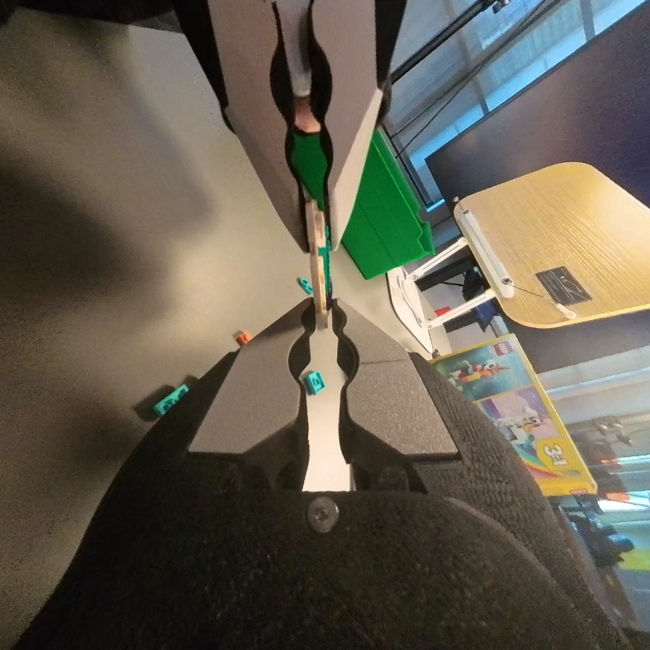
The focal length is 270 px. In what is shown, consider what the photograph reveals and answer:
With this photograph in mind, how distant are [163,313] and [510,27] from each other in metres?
3.04

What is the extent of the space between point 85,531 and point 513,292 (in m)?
0.51

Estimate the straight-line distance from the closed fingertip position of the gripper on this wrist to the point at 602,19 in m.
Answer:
3.24

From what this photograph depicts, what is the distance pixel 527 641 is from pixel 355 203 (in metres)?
0.38

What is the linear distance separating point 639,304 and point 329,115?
472 millimetres

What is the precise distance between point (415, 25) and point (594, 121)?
5.462 ft

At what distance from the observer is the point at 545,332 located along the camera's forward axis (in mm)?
1709

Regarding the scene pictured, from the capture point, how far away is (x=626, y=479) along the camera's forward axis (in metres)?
4.12

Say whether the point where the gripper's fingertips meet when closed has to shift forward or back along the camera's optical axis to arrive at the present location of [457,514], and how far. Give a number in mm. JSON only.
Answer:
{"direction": "back", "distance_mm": 103}

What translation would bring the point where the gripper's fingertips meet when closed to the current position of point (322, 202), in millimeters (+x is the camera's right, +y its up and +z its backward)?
(-4, 158, -227)

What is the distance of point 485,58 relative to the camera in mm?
2002

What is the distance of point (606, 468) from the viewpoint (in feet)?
14.06

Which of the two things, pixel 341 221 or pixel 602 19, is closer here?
pixel 341 221

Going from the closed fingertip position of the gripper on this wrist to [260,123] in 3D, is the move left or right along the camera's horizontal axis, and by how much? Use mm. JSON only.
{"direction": "left", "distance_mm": 26}

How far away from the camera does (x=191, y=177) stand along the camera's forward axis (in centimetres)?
20.2

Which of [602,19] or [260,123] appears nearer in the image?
[260,123]

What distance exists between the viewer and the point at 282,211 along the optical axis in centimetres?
12.0

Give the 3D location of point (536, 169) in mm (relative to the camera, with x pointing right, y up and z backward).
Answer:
(912, 672, -1176)

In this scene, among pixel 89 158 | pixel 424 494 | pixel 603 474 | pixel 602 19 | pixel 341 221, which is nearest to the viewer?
pixel 424 494

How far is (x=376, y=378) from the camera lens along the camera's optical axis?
0.09m

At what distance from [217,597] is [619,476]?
6547mm

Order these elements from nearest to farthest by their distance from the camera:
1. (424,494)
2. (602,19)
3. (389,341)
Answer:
(424,494), (389,341), (602,19)

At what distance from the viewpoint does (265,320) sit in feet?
0.67

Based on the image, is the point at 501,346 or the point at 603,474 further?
the point at 603,474

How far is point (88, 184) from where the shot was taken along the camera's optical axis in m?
0.14

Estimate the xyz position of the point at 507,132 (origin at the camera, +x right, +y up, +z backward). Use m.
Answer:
(0.743, 0.783, -1.110)

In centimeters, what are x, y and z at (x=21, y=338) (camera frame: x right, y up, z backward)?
(-10.9, -0.5, -9.8)
